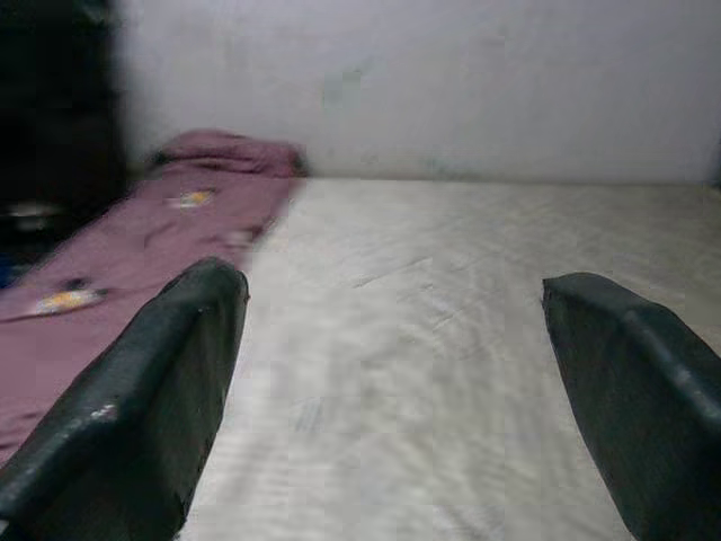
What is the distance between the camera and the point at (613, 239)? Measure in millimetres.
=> About 1053 millimetres
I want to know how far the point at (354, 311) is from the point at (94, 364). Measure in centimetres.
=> About 74.7 centimetres
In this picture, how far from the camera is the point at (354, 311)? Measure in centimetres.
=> About 80.8 centimetres
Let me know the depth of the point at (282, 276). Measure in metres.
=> About 0.908 metres
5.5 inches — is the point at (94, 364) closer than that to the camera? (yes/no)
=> Yes
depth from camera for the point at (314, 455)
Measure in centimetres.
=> About 55.2 centimetres
